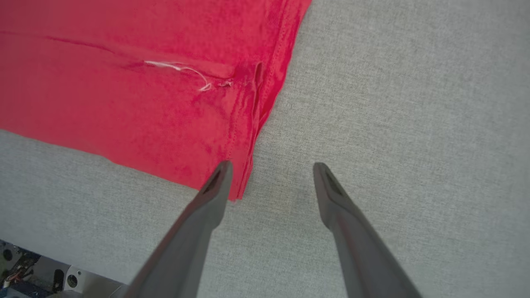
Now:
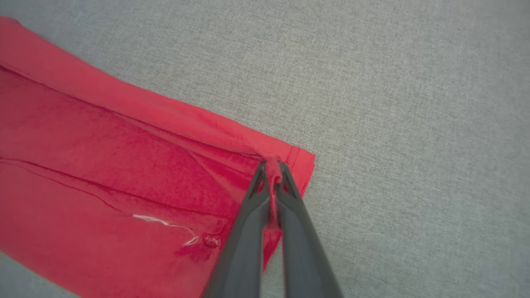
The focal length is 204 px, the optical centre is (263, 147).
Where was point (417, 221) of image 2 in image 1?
[391, 132]
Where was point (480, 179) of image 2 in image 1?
[454, 90]
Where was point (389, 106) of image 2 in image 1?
[369, 19]
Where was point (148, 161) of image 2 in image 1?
[128, 96]
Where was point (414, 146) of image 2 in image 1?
[391, 60]
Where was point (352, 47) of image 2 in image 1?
out of view
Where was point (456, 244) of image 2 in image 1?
[426, 151]
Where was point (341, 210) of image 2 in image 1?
[319, 127]
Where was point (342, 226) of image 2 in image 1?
[320, 141]
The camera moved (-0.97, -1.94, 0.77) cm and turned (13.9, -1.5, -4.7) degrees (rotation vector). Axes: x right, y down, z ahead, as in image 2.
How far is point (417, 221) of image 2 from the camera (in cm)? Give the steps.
In image 1: (391, 132)
Lens distortion: small
With the camera's turn undone = (391, 132) rotated by (-13.9, 1.5, 4.7) degrees = (400, 193)
Parallax in y = 193 - 221 = -28 px
Pixels from centre = 193 - 147 = 46 px
Depth = (focal length × move down - pixels from centre × move ahead) / parallax = (204 × (-1.94) - 46 × 0.77) / (-28) = (-395.76 - 35.42) / (-28) = -431.18 / (-28) = 15.4 cm
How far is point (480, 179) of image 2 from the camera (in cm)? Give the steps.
In image 1: (454, 90)
Lens distortion: too large to triangulate
Depth by eye ≈ 15.0 cm
